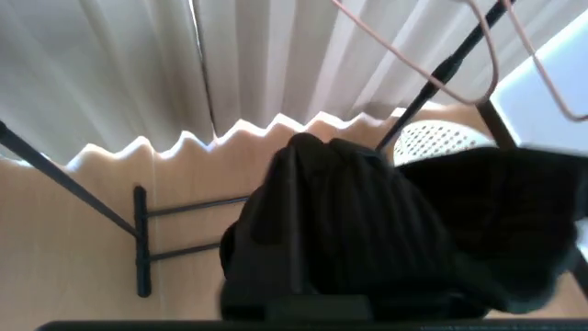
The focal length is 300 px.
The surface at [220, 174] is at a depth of 1276 mm.
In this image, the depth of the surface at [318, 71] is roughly 1061 mm.
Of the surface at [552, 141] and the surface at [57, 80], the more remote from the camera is the surface at [552, 141].
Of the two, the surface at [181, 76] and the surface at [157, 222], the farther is the surface at [157, 222].
